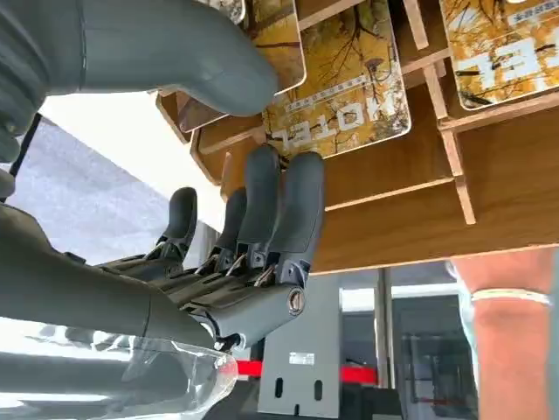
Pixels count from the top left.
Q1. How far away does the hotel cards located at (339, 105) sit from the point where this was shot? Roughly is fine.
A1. 14 centimeters.

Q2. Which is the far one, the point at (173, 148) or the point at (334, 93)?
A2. The point at (173, 148).

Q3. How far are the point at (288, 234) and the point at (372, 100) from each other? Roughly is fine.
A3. 5 centimeters.

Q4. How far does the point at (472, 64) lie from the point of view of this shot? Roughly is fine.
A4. 12 centimeters.

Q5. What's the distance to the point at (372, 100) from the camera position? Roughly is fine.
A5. 13 centimeters.

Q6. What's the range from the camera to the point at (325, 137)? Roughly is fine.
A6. 14 centimeters.

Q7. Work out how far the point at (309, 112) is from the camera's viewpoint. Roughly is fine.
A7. 14 centimeters.

